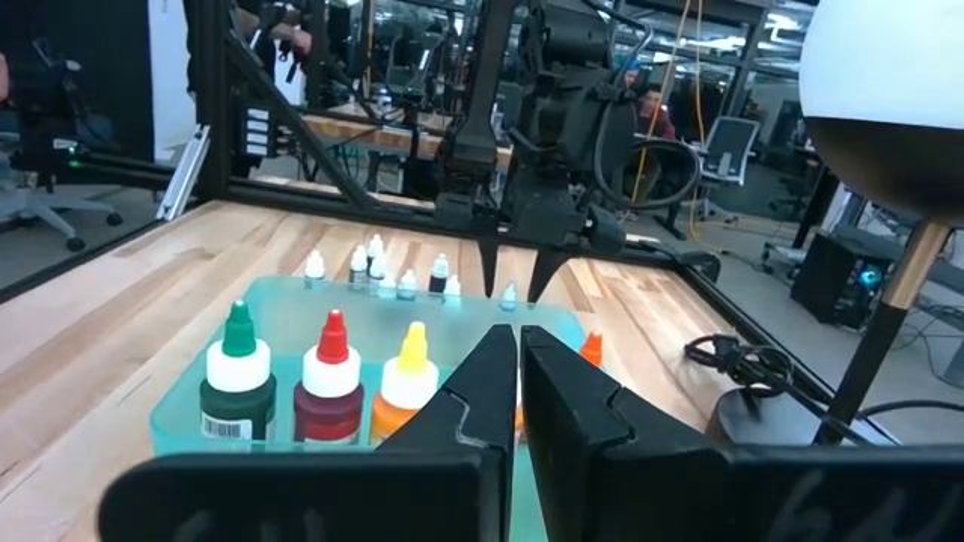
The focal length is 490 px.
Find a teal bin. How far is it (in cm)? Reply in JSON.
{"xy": [292, 301], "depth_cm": 37.8}
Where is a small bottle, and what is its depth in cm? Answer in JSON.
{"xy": [410, 374], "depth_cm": 23.5}
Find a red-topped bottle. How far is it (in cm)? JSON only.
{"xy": [329, 392], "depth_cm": 23.3}
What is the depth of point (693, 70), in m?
4.103
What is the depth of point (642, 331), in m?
0.561
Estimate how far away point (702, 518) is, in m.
0.040
